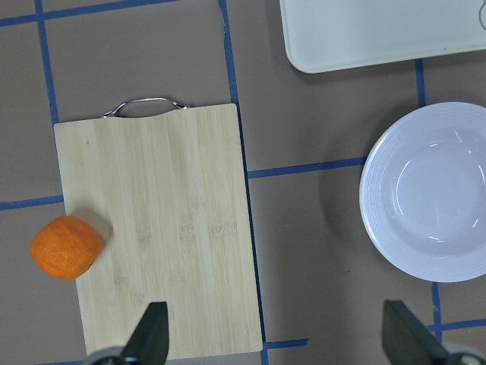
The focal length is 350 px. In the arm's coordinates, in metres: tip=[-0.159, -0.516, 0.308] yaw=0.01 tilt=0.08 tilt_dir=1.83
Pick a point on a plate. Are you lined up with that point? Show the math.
Plate: pixel (430, 191)
Where the gripper would land: (261, 217)
Offset right in the image: about 0.220 m
Offset up in the image: about 0.032 m
Image right, in the arm's axes = (cos(yaw), sin(yaw)) = (cos(0.01), sin(0.01)) = (1.000, 0.010)
Image up, in the arm's axes = (-sin(yaw), cos(yaw)) = (-0.010, 1.000)
Move = offset right * image right + offset up * image up = 0.220 * (1.000, 0.010) + 0.032 * (-0.010, 1.000) = (0.220, 0.034) m
Target = tip + move = (-0.159, -0.516) + (0.220, 0.034) = (0.061, -0.482) m
Length of the move = sqrt(0.220^2 + 0.034^2) = 0.223 m
Lined up (within 0.02 m)? 0.223 >= 0.02, so no
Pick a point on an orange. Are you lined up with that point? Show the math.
Orange: pixel (67, 247)
Where the gripper would land: (261, 217)
Offset right in the image: about -0.230 m
Offset up in the image: about -0.022 m
Image right, in the arm's axes = (cos(yaw), sin(yaw)) = (cos(0.01), sin(0.01)) = (1.000, 0.010)
Image up, in the arm's axes = (-sin(yaw), cos(yaw)) = (-0.010, 1.000)
Move = offset right * image right + offset up * image up = -0.230 * (1.000, 0.010) + (-0.022) * (-0.010, 1.000) = (-0.230, -0.024) m
Target = tip + move = (-0.159, -0.516) + (-0.230, -0.024) = (-0.389, -0.540) m
Length of the move = sqrt((-0.230)^2 + (-0.024)^2) = 0.231 m
Lined up (within 0.02 m)? 0.231 >= 0.02, so no
